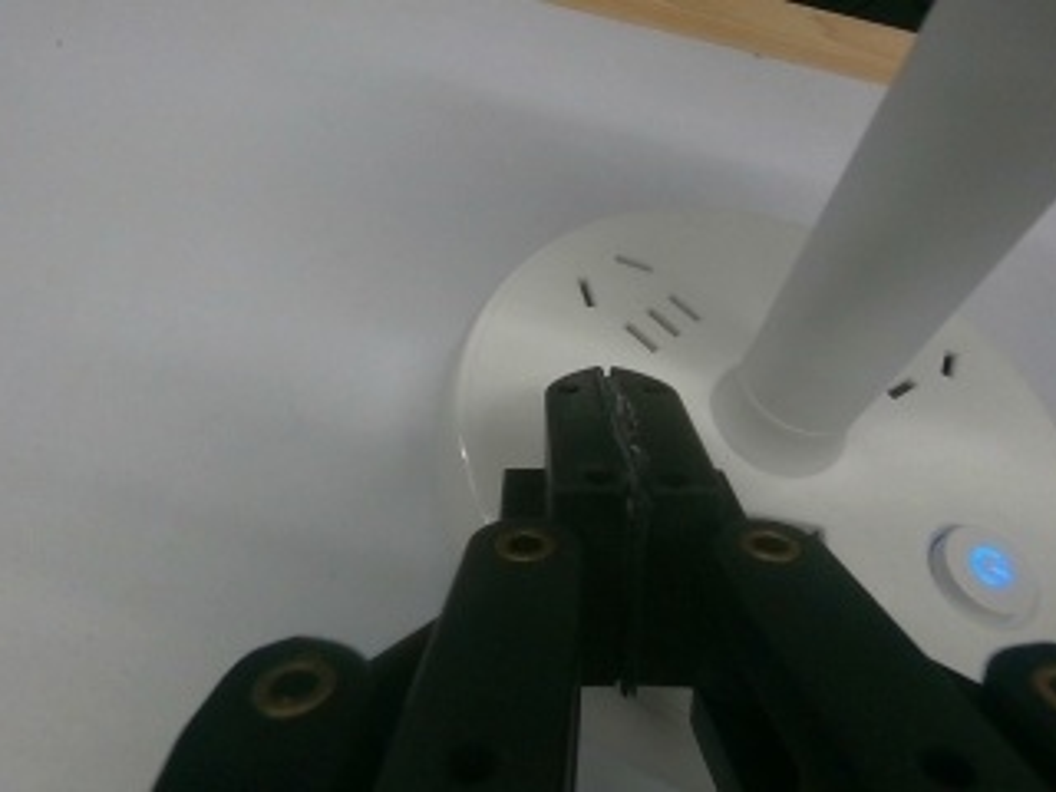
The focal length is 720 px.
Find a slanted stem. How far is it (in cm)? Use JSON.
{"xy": [925, 212], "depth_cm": 8.3}
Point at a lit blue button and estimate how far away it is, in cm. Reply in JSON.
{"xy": [991, 572], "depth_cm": 11.5}
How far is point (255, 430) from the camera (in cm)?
14.7
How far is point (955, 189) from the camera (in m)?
0.080
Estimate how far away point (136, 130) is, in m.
0.196
